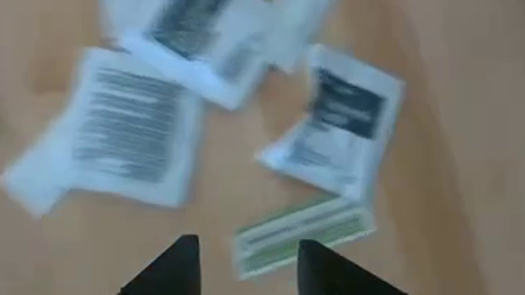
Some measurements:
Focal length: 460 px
Input: If the gripper moves to the left, does it get farther from the white packet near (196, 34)?
1: Yes 2: No
Output: 2
Input: which direction does the white packet need to be dragged to reach the green-and-white strip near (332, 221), right or left?
1: left 2: right
Output: 2
Input: If we drive the gripper forward 10 cm, do the fingertips stop short of the point where they'd be even with the green-and-white strip?
1: Yes 2: No
Output: 2
Input: Compared to the white packet, which way vertically is the green-and-white strip in the image, down or up?
1: down 2: up
Output: 1
